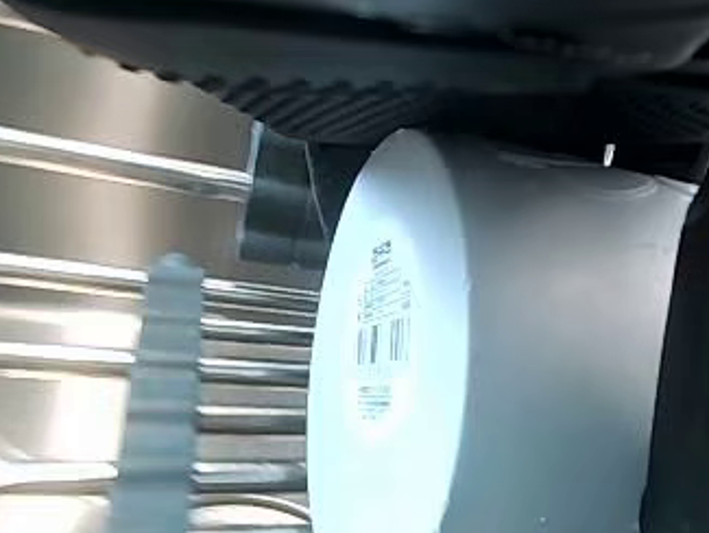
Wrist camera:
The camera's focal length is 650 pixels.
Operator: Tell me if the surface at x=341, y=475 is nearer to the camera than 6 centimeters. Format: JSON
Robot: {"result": false}
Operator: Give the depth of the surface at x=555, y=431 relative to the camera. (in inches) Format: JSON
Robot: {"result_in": 2.6}
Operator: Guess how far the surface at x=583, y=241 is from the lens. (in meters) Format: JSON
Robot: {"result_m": 0.073}
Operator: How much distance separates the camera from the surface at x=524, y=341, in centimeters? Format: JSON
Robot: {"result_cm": 6.9}
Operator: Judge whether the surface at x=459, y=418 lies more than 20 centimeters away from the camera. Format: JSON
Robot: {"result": false}
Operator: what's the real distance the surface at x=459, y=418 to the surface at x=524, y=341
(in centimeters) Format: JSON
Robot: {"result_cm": 1.1}
